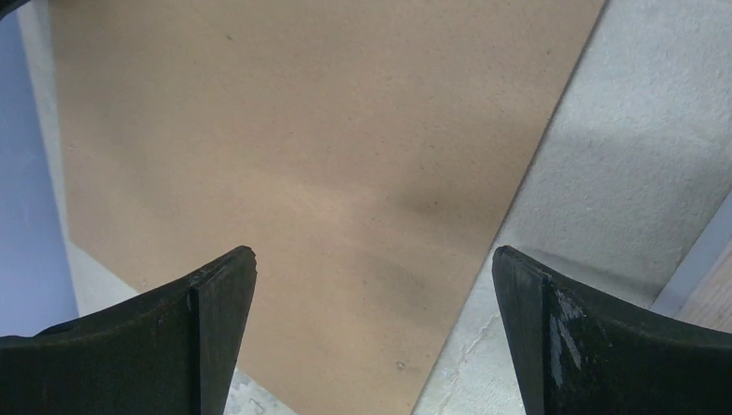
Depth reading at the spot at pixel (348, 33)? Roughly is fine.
0.17 metres
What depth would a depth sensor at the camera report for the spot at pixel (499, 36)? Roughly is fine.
0.14 metres
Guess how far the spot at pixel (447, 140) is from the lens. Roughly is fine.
0.16 metres
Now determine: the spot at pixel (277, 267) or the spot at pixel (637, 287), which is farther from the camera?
The spot at pixel (277, 267)
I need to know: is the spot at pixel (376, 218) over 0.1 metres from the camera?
Yes
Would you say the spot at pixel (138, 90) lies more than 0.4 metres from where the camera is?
No
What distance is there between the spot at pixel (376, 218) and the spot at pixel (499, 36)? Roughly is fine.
0.09 metres
